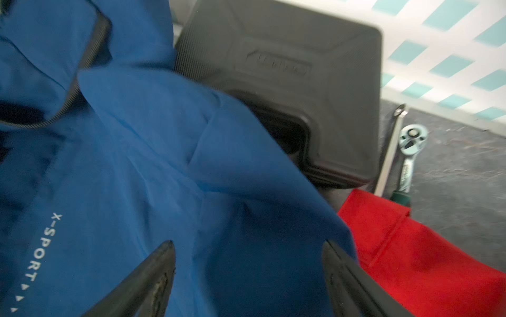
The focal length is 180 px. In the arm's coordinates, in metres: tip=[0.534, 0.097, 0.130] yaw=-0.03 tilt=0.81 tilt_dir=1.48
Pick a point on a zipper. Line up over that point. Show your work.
Zipper: at (102, 24)
Going straight down, the gripper lands at: (245, 243)
Error right in the picture: about -0.123 m
Error up in the picture: about 0.156 m
Picture right, in the arm's axes = (cos(yaw), sin(yaw)) = (cos(-0.03), sin(-0.03)) = (1.000, -0.030)
Picture up, in the arm's axes = (-sin(yaw), cos(yaw)) = (0.030, 1.000)
Move = error right * picture right + error up * picture up = -0.123 * (1.000, -0.030) + 0.156 * (0.030, 1.000) = (-0.118, 0.160) m
Goal = tip + move = (0.534, 0.097) + (-0.118, 0.160) = (0.416, 0.257) m
Length of the move = sqrt((-0.118)^2 + 0.160^2) = 0.199 m
Lined up already (within 0.02 m)? 0.199 >= 0.02, so no
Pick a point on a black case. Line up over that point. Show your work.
Black case: at (290, 58)
Going straight down, the gripper lands at: (245, 243)
Error right in the picture: about 0.048 m
Error up in the picture: about 0.177 m
Picture right, in the arm's axes = (cos(yaw), sin(yaw)) = (cos(-0.03), sin(-0.03)) = (1.000, -0.030)
Picture up, in the arm's axes = (-sin(yaw), cos(yaw)) = (0.030, 1.000)
Move = error right * picture right + error up * picture up = 0.048 * (1.000, -0.030) + 0.177 * (0.030, 1.000) = (0.053, 0.176) m
Goal = tip + move = (0.534, 0.097) + (0.053, 0.176) = (0.587, 0.273) m
Length of the move = sqrt(0.053^2 + 0.176^2) = 0.184 m
Lined up already (within 0.02 m)? 0.184 >= 0.02, so no
